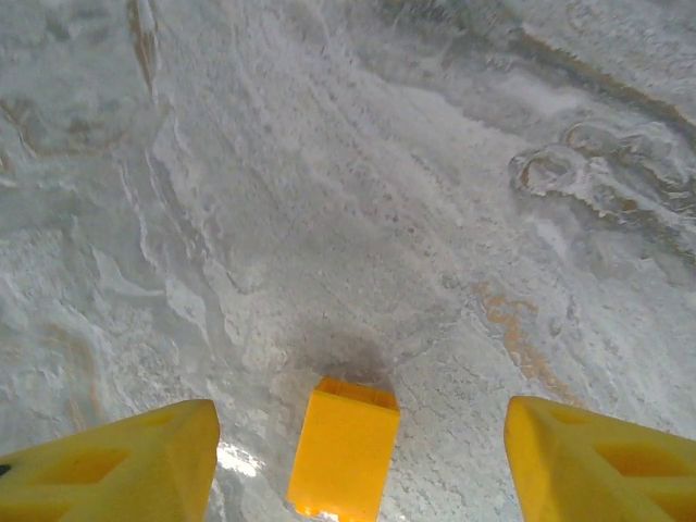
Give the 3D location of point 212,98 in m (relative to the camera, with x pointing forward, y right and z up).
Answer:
(0.196, -0.065, 0.075)

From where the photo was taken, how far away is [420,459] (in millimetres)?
174

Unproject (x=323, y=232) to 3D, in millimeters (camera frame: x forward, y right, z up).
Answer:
(186, -13, 13)

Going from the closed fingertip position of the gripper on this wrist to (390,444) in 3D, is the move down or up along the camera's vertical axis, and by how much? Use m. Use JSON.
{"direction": "down", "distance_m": 0.027}

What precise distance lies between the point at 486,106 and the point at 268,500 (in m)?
0.194

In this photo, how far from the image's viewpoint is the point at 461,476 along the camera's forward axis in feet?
0.565

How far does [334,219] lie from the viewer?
18.7 centimetres

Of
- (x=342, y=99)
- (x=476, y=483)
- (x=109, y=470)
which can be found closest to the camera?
(x=109, y=470)

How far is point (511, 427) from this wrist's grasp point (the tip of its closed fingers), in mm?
32

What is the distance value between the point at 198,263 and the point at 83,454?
0.123 m

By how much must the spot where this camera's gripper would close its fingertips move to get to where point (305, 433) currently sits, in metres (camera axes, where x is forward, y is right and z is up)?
(0.053, -0.018, -0.024)

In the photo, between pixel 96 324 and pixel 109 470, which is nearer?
pixel 109 470

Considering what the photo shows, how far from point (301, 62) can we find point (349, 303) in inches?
4.45

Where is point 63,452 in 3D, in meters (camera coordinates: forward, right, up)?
(0.068, -0.047, -0.031)

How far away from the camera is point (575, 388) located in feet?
0.572

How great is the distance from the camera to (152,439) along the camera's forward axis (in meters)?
0.071

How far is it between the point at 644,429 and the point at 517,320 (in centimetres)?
10.8

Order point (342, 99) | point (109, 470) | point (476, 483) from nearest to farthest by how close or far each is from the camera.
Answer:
1. point (109, 470)
2. point (476, 483)
3. point (342, 99)

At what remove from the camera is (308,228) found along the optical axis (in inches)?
7.35

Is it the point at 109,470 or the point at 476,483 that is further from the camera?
the point at 476,483

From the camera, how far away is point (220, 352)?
182mm

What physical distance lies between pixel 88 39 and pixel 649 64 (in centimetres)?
26.1

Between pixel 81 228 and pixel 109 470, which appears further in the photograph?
pixel 81 228

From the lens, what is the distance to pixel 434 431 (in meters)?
0.175

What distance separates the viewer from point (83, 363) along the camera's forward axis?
0.602 ft

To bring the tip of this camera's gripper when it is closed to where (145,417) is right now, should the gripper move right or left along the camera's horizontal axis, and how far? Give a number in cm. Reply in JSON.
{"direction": "left", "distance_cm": 4.1}
